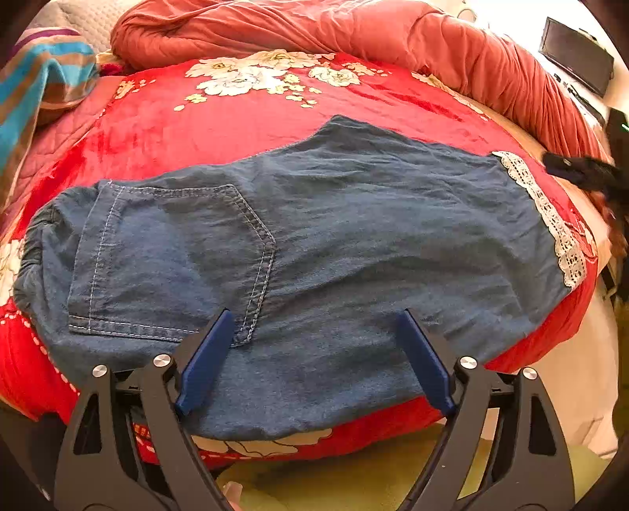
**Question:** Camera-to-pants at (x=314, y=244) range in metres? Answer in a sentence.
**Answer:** The pants at (x=314, y=244) lie at roughly 0.138 metres from the camera.

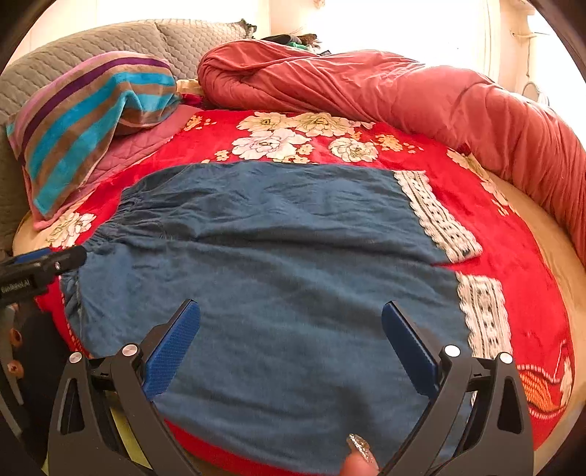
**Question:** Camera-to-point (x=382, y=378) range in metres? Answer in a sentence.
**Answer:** Point (x=382, y=378) lies at roughly 0.130 metres from the camera.

